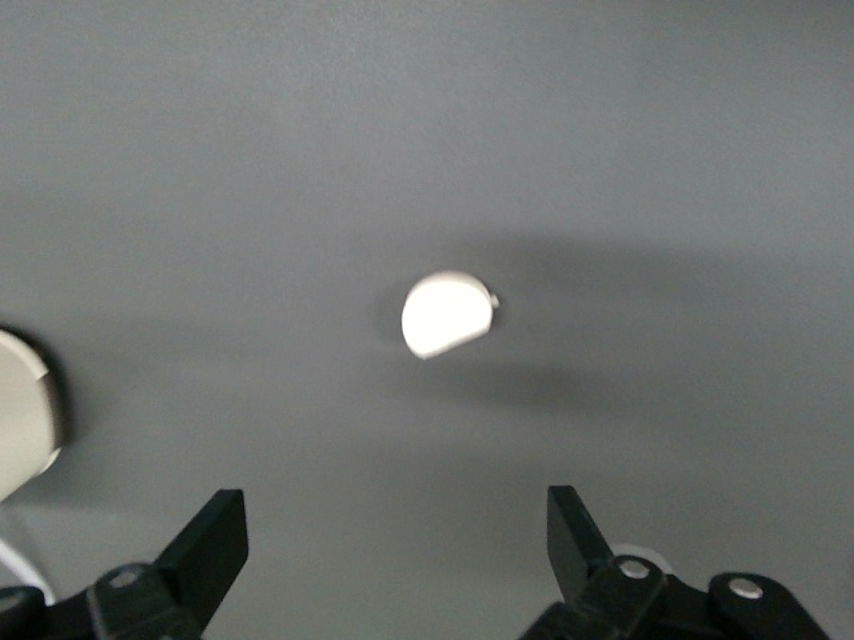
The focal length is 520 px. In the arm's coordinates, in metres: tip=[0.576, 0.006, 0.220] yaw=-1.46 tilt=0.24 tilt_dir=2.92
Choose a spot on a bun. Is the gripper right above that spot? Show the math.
Bun: pixel (446, 315)
Where the gripper would land: (438, 324)
Error right in the picture ≈ 0.006 m
Error up in the picture ≈ 0.005 m
Picture right, in the arm's axes = (cos(yaw), sin(yaw)) = (cos(-1.46), sin(-1.46)) = (0.111, -0.994)
Picture up, in the arm's axes = (-sin(yaw), cos(yaw)) = (0.994, 0.111)
Move = error right × picture right + error up × picture up = 0.006 × (0.111, -0.994) + 0.005 × (0.994, 0.111) = (0.006, -0.005) m
Goal = tip + move = (0.576, 0.006) + (0.006, -0.005) = (0.582, 0.001) m
Distance to move = √(0.006² + (-0.005)²) = 0.008 m
Lined up (within 0.02 m)? 0.008 < 0.02, so yes
